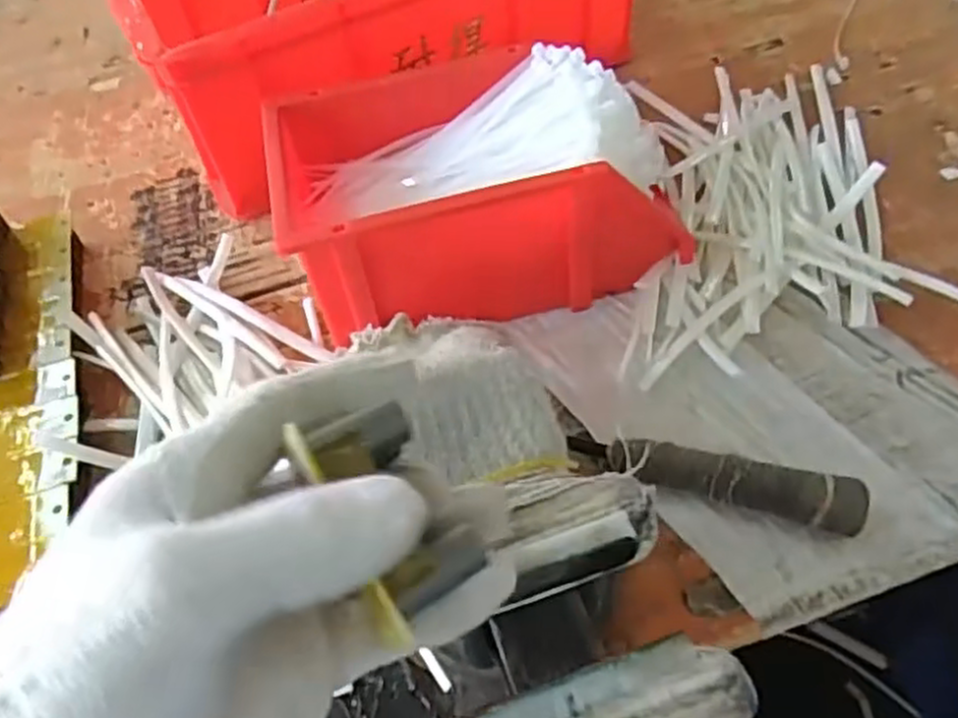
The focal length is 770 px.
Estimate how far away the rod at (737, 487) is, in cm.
41.2
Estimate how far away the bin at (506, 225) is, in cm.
51.4
